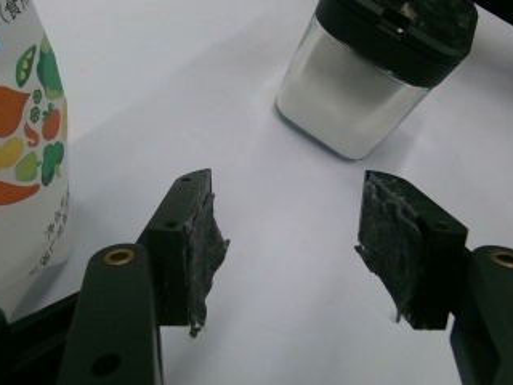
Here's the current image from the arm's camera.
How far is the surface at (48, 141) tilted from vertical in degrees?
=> 7
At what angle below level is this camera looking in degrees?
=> 55
